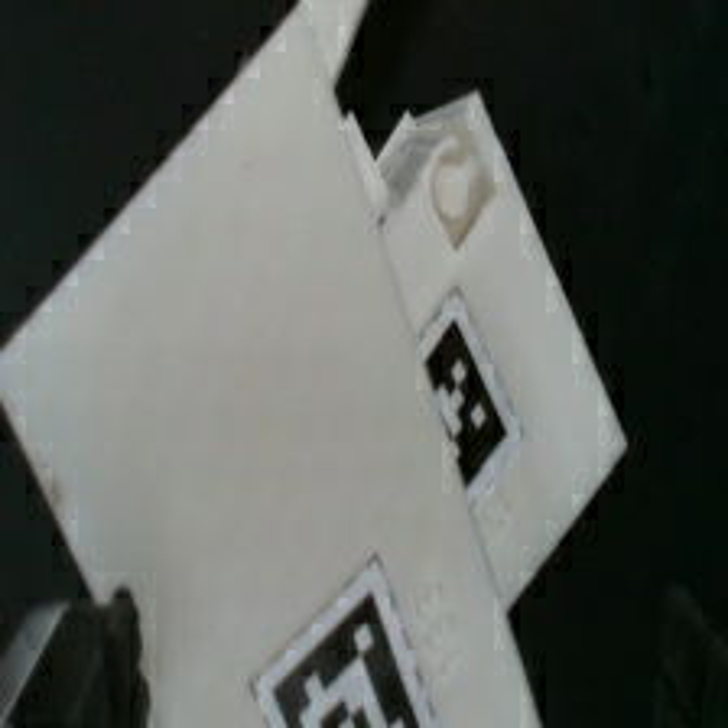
The real-world distance between the spot at pixel (404, 537) and the spot at pixel (531, 459) is approximately 5 cm.
The vector from the spot at pixel (232, 443) to the spot at pixel (547, 60) has a length of 21 cm.
The segment joining the spot at pixel (541, 50) and the spot at pixel (437, 229) has a length of 15 cm.
The distance from the camera to the spot at pixel (651, 261) is 25 cm.
In camera coordinates, the spot at pixel (232, 443) has a depth of 8 cm.
Of the spot at pixel (437, 229) and the spot at pixel (541, 50), the one with the larger depth is the spot at pixel (541, 50).
